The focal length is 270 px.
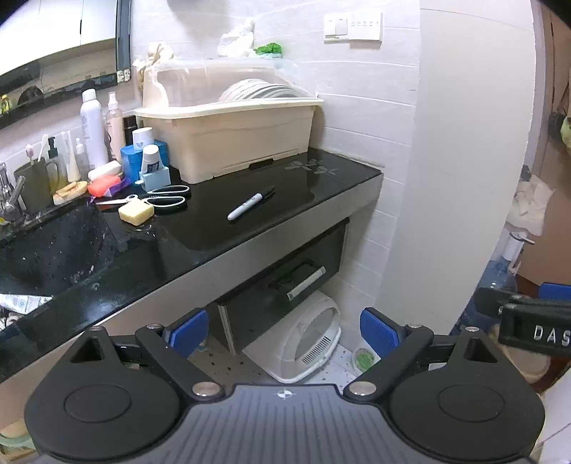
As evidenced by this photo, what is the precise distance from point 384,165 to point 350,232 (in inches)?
9.70

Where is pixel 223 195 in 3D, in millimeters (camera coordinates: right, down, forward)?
(-112, -97, 468)

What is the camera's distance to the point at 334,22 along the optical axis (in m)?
0.50

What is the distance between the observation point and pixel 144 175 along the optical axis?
0.46m

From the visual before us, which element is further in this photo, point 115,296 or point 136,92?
point 136,92

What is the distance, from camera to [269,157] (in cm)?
62.3

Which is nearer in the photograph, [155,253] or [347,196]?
[155,253]

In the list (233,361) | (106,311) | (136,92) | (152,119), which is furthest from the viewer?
(233,361)

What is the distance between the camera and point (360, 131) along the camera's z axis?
0.63 m

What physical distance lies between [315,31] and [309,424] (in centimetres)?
82.1

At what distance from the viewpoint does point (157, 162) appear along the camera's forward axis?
45.4 cm

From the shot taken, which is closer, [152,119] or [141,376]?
[141,376]

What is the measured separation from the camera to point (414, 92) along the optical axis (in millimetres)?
479

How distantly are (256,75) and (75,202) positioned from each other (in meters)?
0.56

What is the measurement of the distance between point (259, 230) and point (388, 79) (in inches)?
19.23

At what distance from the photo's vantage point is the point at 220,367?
0.96 m

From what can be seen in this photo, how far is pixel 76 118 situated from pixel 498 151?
0.97 metres

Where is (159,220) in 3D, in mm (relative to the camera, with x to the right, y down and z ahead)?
(-200, -44, 388)

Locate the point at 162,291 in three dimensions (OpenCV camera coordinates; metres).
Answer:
(-0.141, 0.049, 0.280)

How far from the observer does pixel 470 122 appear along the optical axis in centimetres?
41.8

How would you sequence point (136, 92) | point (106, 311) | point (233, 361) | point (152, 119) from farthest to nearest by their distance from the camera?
point (233, 361), point (136, 92), point (152, 119), point (106, 311)

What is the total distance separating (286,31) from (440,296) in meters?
0.91

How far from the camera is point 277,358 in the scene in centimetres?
77.0
